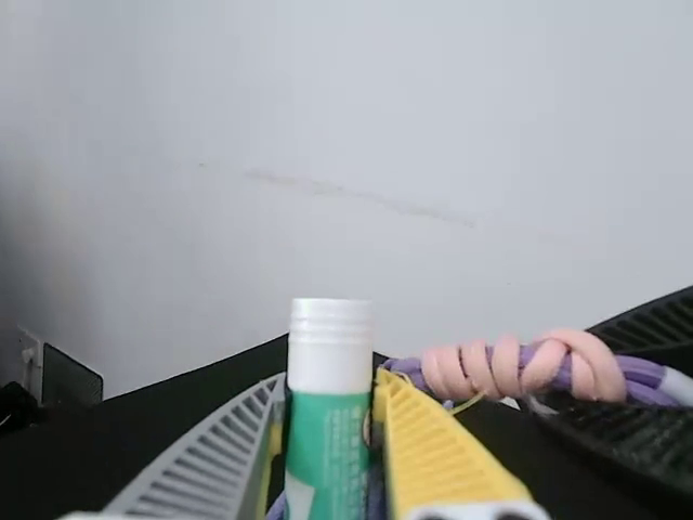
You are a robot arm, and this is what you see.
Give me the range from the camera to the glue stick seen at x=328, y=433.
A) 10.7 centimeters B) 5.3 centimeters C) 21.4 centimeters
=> A)
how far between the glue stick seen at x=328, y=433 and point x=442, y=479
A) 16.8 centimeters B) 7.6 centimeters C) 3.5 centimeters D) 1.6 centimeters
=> C)
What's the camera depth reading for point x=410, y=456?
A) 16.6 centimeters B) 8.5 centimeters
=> B)
